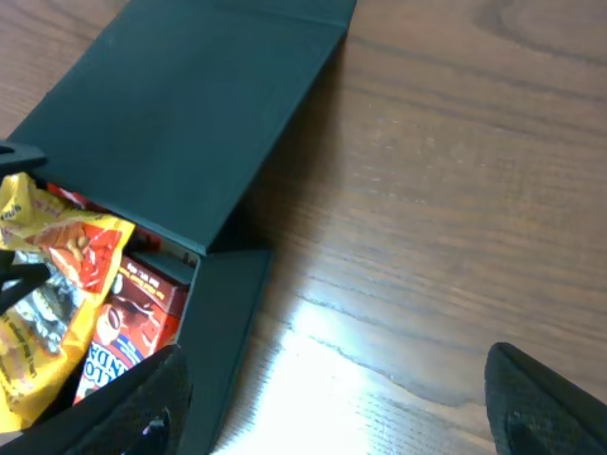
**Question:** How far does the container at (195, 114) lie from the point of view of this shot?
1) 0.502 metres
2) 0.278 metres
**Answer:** 2)

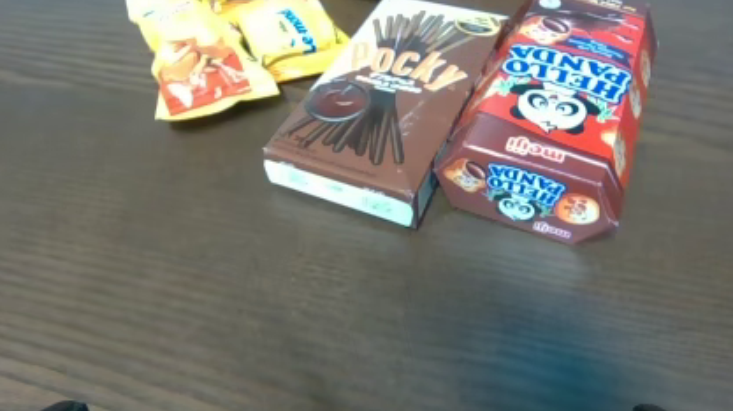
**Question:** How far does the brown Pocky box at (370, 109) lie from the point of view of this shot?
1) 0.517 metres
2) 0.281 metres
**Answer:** 2)

